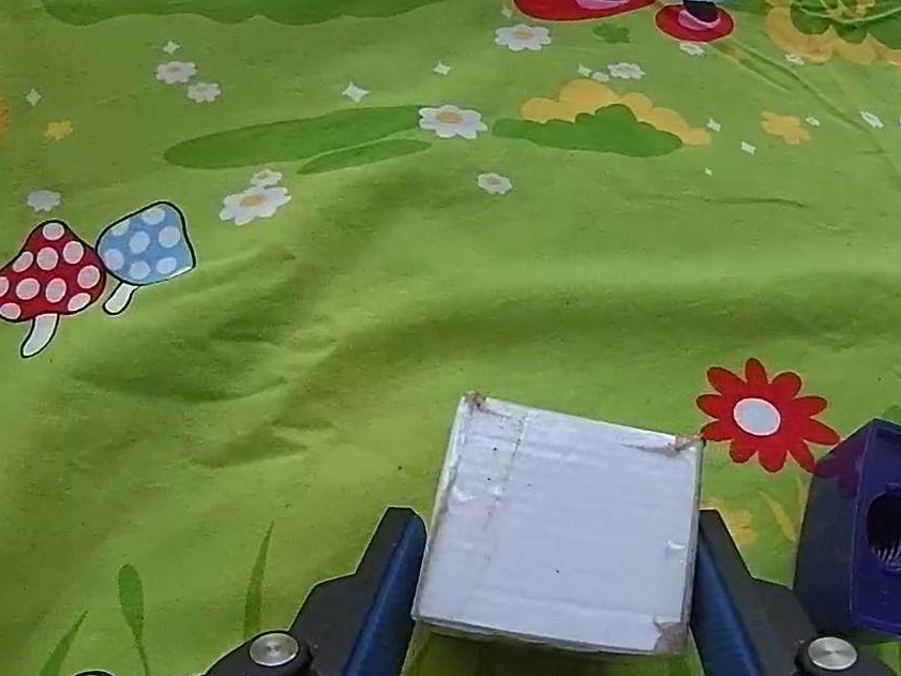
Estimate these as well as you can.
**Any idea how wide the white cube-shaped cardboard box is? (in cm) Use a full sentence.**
The real width of the white cube-shaped cardboard box is roughly 4.3 cm.

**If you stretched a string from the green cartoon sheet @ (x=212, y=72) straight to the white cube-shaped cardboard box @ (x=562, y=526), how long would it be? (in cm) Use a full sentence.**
Measured in 3D, the distance from the green cartoon sheet @ (x=212, y=72) to the white cube-shaped cardboard box @ (x=562, y=526) is 17.4 cm.

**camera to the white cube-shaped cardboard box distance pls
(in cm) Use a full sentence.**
The white cube-shaped cardboard box sits 10.4 cm from the camera.

